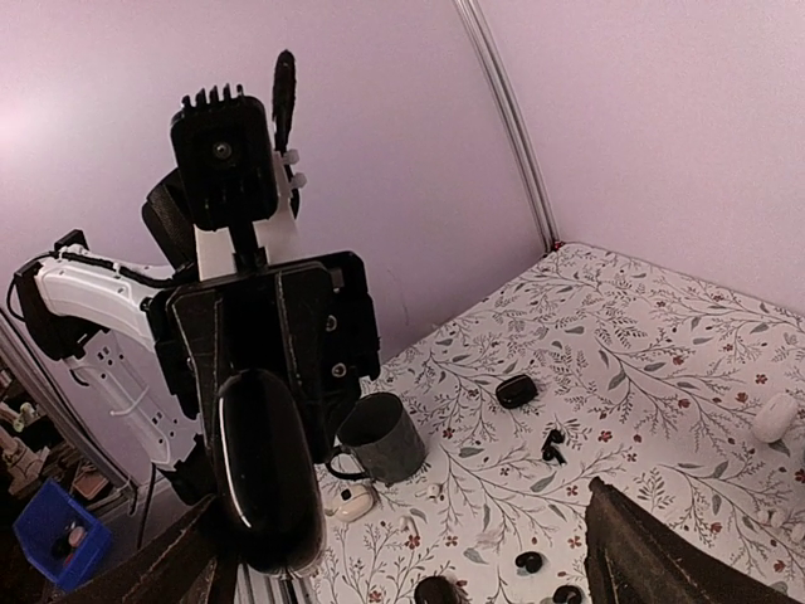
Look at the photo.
[request] Does the tiny glossy black earbud at column 530, row 560 appear on the right-hand side relative to the gripper?
[reply] yep
[request] gripper pushed 60 millimeters where it points... still short of the tiny glossy black earbud at column 530, row 560?
[reply] yep
